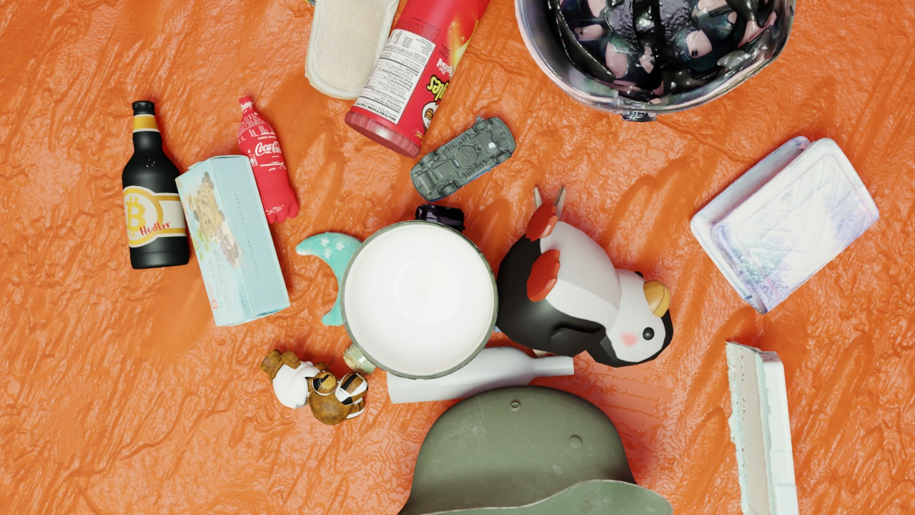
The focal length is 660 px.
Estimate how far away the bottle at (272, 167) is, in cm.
72.2
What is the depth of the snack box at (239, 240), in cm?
70.5
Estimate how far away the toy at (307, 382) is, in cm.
70.9
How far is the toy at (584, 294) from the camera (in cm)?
67.4
